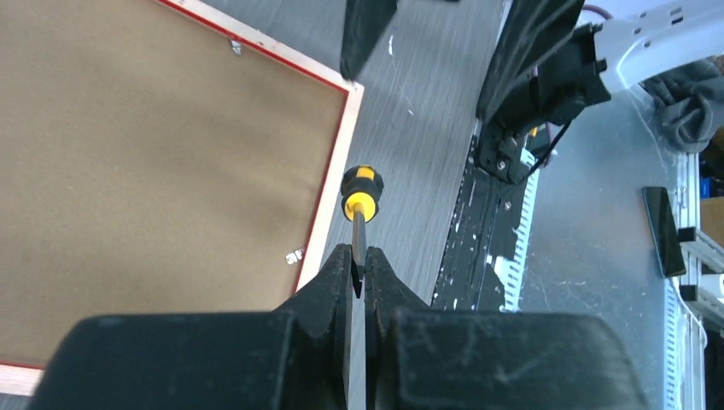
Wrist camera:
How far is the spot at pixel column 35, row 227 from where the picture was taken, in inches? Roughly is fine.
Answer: 10 in
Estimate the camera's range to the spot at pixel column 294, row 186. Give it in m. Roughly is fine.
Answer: 0.35 m
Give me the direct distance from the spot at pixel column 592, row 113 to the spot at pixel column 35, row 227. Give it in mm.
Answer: 760 mm
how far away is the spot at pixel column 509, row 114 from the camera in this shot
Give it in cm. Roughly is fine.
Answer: 49 cm
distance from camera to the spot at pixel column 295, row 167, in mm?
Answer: 359 mm
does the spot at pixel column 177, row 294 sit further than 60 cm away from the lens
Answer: no
